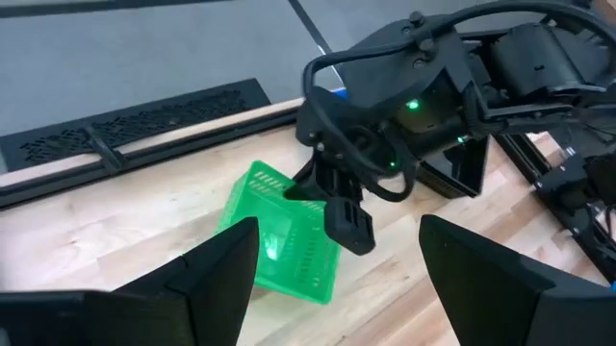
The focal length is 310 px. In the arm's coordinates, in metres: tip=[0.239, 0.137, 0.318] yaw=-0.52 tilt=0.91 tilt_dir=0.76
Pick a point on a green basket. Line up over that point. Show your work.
Green basket: at (298, 250)
Where the gripper would land: (229, 315)
Gap right in the picture ≈ 0.074 m
Gap up in the picture ≈ 0.077 m
Picture right, in the arm's axes = (cos(yaw), sin(yaw)) = (cos(-0.52), sin(-0.52)) = (0.868, -0.497)
Picture up, in the arm's axes = (-sin(yaw), cos(yaw)) = (0.497, 0.868)
Move = gap right × picture right + gap up × picture up = 0.074 × (0.868, -0.497) + 0.077 × (0.497, 0.868) = (0.103, 0.030) m
Goal = tip + move = (0.239, 0.137) + (0.103, 0.030) = (0.342, 0.167) m
Length of the move = √(0.103² + 0.030²) = 0.107 m
Lined up before moving (within 0.02 m)? 0.107 ≥ 0.02, so no
